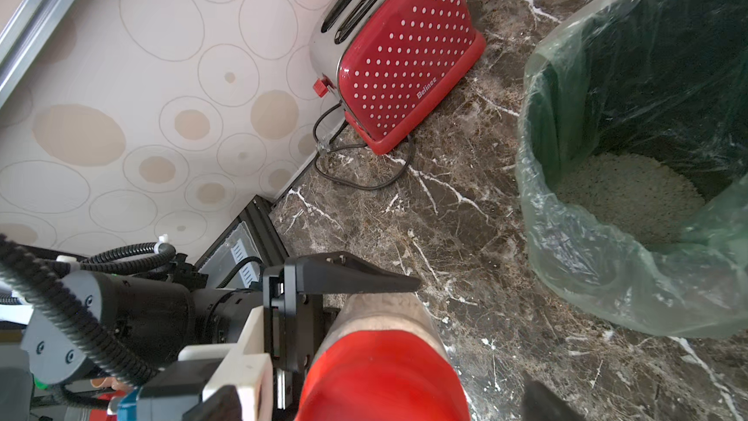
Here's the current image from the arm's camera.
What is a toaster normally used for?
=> It is used for browning slices of bread.
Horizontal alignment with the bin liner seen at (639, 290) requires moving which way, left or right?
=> Right.
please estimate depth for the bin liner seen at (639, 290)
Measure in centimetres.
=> 17.4 centimetres.
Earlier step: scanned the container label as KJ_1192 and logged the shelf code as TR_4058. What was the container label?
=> KJ_1192
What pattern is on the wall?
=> The wall has a pattern of circles and ovals, some with filled beige shapes.
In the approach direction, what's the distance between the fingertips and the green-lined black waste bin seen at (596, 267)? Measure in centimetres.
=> 10.1 centimetres.
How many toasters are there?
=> Just one
